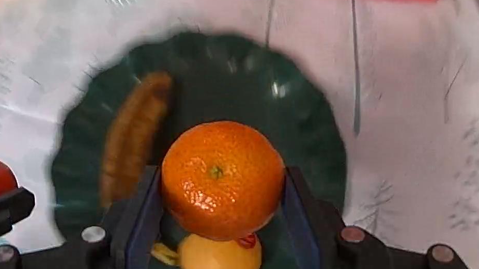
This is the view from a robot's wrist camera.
Question: How broad is the orange near (221, 170)?
Answer: 43 mm

Question: Pick the farther one: the yellow fruit near (219, 268) or the dark green scalloped plate.
Answer: The dark green scalloped plate

Question: Find the distance between the dark green scalloped plate near (227, 77) and the yellow fruit near (219, 268).
Answer: 153 mm

